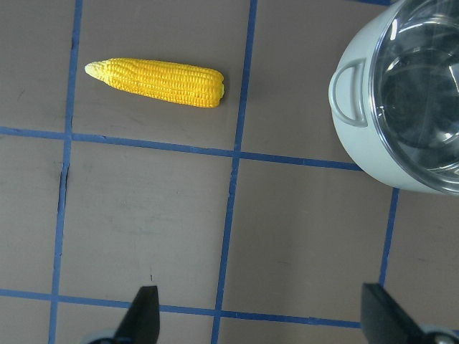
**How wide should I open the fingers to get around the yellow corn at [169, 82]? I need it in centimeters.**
4.6 cm, roughly.

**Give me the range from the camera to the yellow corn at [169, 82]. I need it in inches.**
Depth: 16.7 in.

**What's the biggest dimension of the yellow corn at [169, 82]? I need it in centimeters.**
It's about 18.5 cm long.

